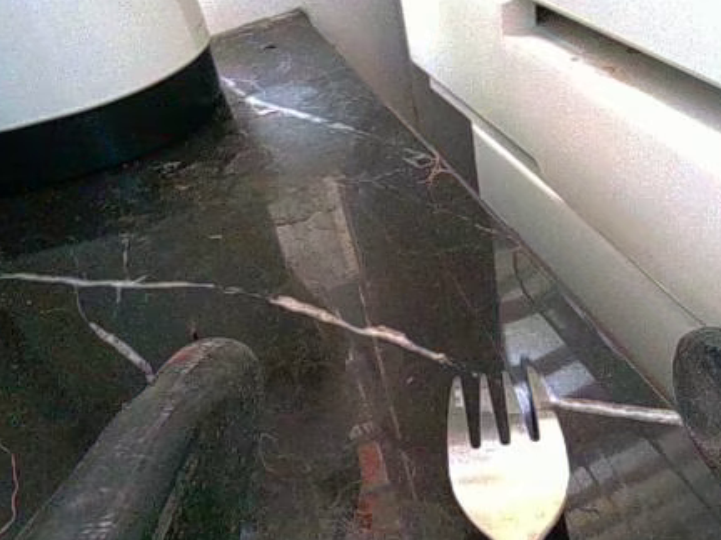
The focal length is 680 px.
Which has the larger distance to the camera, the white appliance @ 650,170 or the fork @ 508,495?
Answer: white appliance
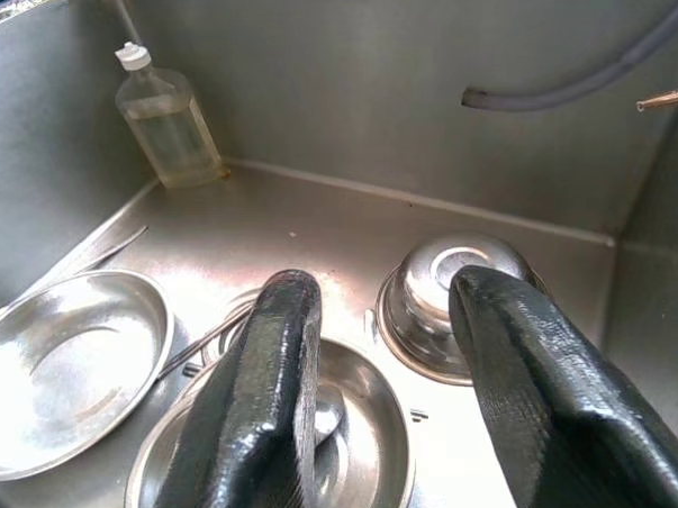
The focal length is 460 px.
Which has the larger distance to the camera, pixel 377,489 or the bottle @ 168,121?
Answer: bottle @ 168,121
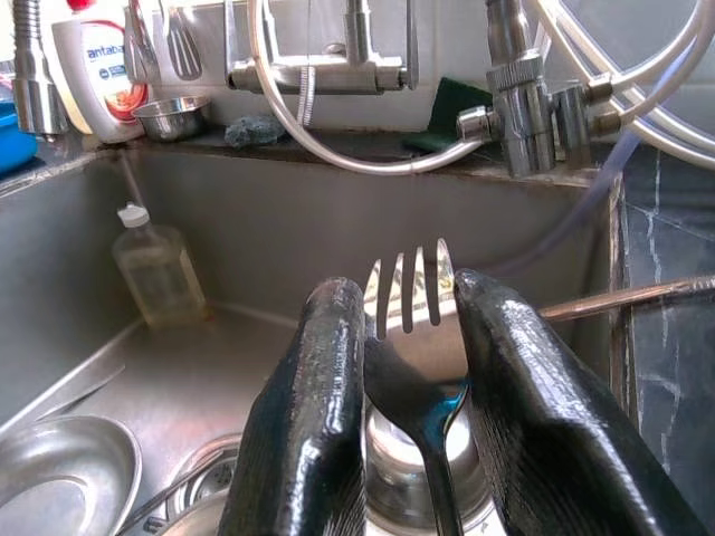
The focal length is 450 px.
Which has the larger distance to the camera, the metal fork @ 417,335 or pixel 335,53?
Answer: pixel 335,53
